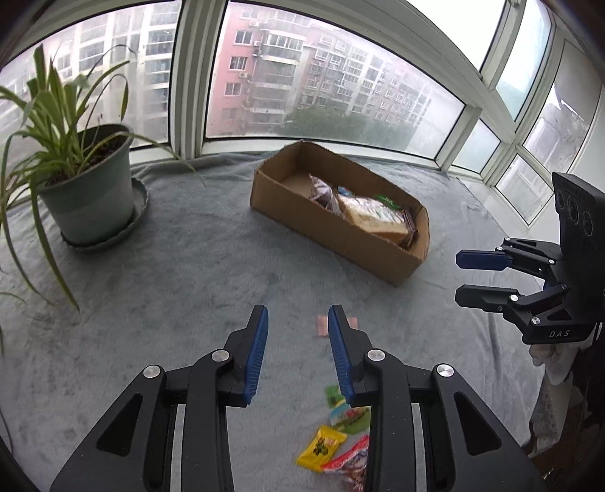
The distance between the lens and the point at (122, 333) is 17.3 cm.
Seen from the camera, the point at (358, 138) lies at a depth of 55.3 cm.
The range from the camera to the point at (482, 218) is 62.3 cm.
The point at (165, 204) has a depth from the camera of 29.3 cm.
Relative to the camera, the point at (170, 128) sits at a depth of 32.5 cm.
